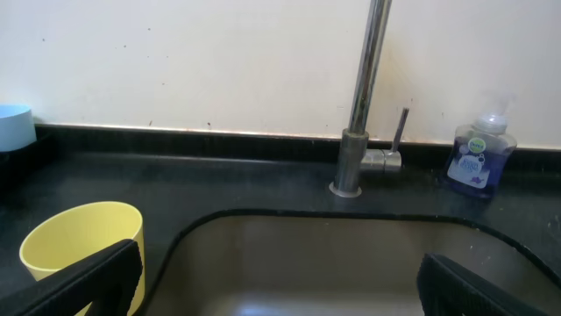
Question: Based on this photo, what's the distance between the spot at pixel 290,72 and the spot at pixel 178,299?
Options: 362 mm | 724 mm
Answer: 362 mm

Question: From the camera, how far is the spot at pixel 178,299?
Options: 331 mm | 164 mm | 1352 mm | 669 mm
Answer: 331 mm

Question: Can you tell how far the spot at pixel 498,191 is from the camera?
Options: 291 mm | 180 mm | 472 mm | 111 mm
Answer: 472 mm

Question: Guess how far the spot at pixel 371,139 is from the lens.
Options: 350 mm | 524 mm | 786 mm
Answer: 524 mm

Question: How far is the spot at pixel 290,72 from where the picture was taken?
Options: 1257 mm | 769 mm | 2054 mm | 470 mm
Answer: 470 mm

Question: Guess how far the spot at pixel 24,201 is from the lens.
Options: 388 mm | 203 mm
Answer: 388 mm

